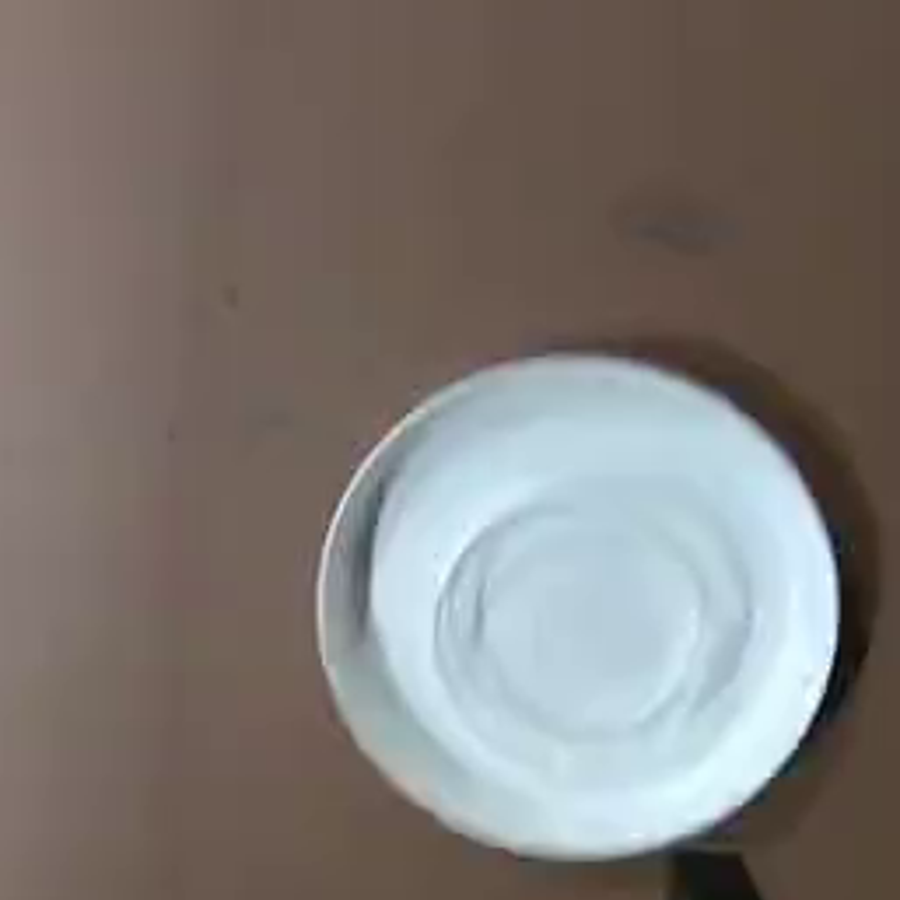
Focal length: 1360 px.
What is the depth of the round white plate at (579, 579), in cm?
48.8
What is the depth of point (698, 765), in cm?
49.8
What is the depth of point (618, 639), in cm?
50.1
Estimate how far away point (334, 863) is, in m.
0.534
